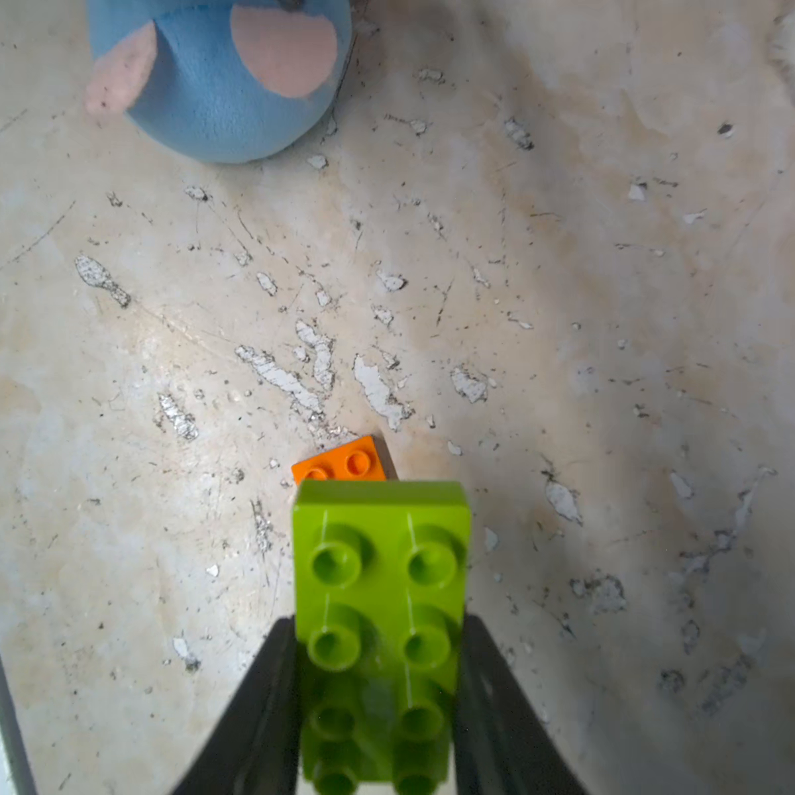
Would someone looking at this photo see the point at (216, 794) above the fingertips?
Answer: no
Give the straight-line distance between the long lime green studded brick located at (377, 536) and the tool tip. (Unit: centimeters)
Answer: 3.4
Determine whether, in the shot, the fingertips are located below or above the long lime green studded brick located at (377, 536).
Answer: below
